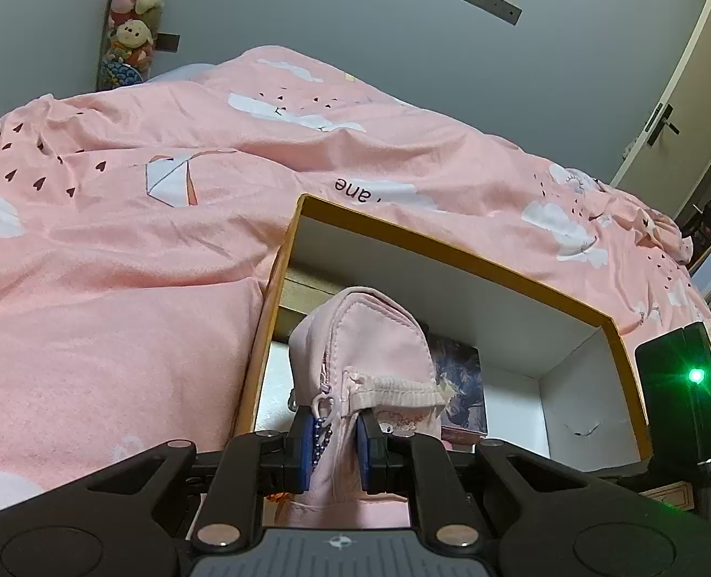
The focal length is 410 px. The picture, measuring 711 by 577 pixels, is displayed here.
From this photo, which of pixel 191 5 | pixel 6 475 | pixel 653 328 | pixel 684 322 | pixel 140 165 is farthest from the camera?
pixel 191 5

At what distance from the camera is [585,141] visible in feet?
5.675

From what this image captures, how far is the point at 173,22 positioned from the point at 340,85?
4.136 ft

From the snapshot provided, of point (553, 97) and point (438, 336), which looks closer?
point (438, 336)

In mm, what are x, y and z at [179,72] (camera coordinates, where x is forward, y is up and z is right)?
(857, 558, -434)

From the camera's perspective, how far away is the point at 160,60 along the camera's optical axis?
5.150ft

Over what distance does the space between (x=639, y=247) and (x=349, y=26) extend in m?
1.437

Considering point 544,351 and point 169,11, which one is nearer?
point 544,351

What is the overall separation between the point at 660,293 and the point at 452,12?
145.3 centimetres

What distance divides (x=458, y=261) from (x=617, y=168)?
2.086 m

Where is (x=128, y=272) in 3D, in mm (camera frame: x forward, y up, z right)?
(238, 13, -148)

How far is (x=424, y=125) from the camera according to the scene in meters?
0.617

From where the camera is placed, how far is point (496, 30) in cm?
150.0

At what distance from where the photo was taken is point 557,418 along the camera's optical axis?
0.343 meters

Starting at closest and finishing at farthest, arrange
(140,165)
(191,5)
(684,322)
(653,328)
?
(140,165) → (653,328) → (684,322) → (191,5)

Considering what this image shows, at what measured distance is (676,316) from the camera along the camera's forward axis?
0.677m

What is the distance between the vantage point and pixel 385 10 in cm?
147.9

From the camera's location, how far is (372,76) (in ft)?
5.476

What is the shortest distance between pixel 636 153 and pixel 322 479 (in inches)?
82.84

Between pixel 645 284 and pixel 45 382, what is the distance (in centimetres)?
99.7

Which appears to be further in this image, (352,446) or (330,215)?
(330,215)

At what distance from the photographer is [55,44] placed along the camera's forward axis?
1.045 m

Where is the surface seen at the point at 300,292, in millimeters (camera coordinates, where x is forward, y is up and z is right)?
(268, -3, -36)
